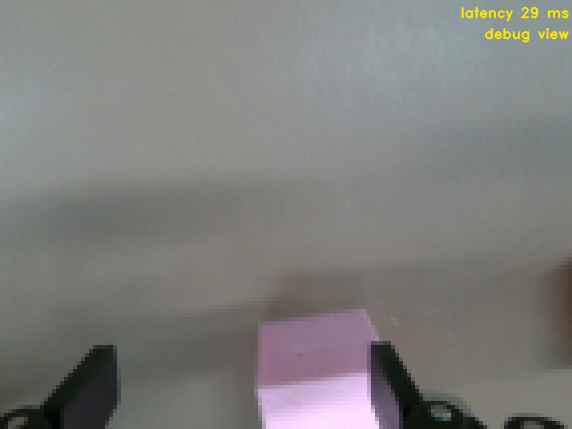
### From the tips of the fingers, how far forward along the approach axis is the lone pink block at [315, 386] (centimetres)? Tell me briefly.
Something like 1.9 centimeters.

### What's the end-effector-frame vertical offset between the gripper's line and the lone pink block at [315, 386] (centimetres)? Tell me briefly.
Should be 2.5 centimeters down.

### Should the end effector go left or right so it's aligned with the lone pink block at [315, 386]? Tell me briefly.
Easy: right.

